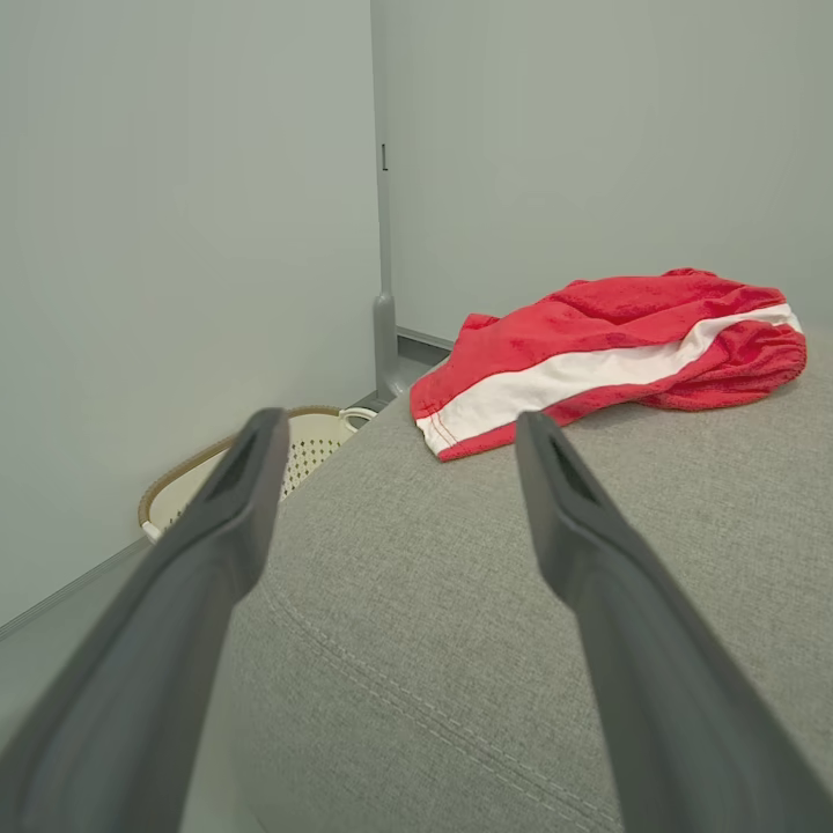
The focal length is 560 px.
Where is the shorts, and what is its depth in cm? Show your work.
Pixel: (611, 352)
Endpoints: (410, 391), (796, 317)
Apparent size = sqrt((796 - 410)^2 + (391 - 317)^2) = 393 px
Actual size ≈ 27.6 cm
Depth = focal length * actual size / apparent size = 560 * 27.6 / 393 = 39.3 cm
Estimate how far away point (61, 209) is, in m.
0.499
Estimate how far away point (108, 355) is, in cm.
57.8
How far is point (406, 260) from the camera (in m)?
1.093
